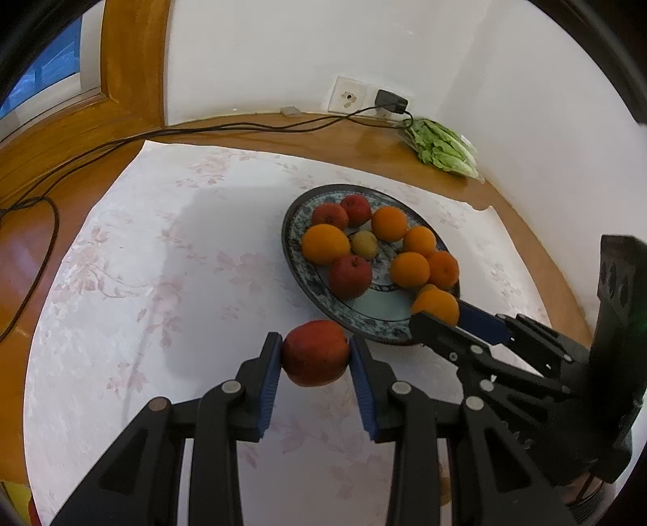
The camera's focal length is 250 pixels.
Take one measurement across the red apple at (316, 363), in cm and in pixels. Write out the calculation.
Physical size: about 3.1 cm
Edges: (310, 321), (320, 386)
Size in pixels = sqrt((320 - 310)^2 + (386 - 321)^2) = 66 px
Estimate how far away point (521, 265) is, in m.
0.306
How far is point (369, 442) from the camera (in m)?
0.134
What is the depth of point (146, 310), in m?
0.144
